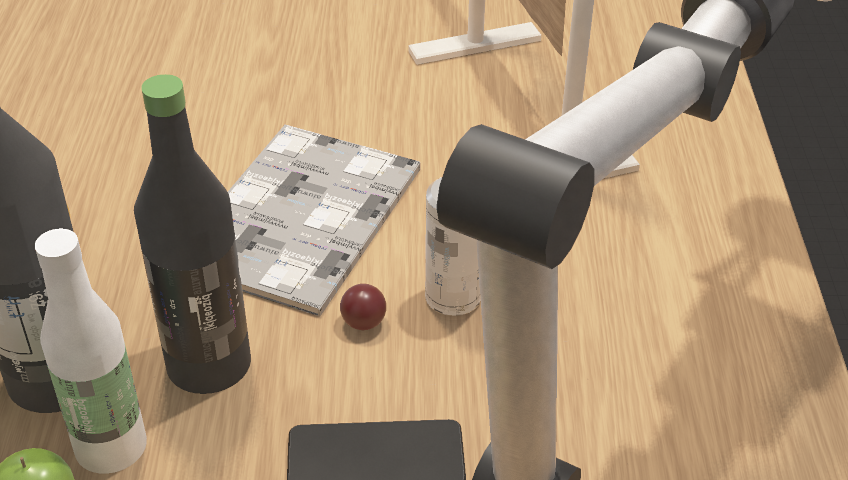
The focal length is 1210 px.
Q1. Distance, the book near (311,214) to the ball near (363,306)?
A1. 168 mm.

Q2. What's the range from the camera to the spot at pixel (65,317)?
A2. 892 mm.

Q3. what is distance of the book near (311,214) to the camera
A3. 1223 mm.

Q4. In this image, which is closer: the spot at pixel (17,368) or the spot at pixel (93,277)?
A4. The spot at pixel (17,368).

